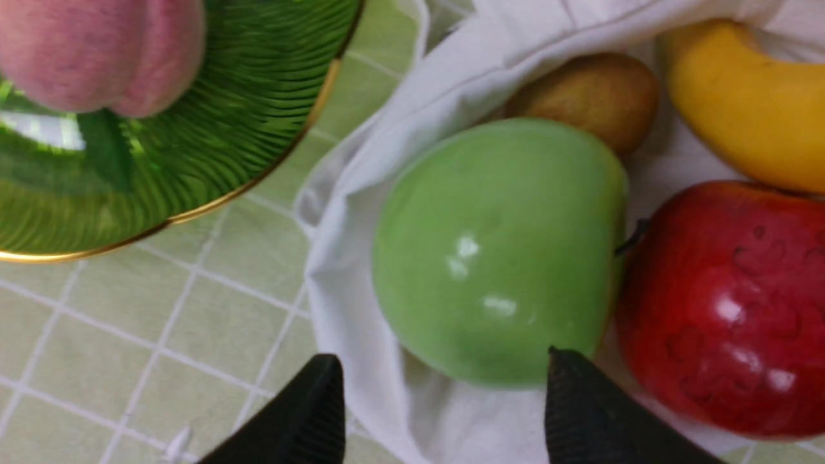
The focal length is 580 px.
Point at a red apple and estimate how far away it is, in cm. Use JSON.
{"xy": [722, 303], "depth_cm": 16.6}
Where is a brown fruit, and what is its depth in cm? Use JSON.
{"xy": [586, 97], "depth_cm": 20.3}
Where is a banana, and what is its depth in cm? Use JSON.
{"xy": [741, 109], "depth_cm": 18.4}
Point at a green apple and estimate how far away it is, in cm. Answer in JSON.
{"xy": [496, 252], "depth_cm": 15.3}
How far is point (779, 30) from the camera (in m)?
0.21
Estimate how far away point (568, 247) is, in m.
0.15
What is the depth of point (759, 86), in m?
0.18
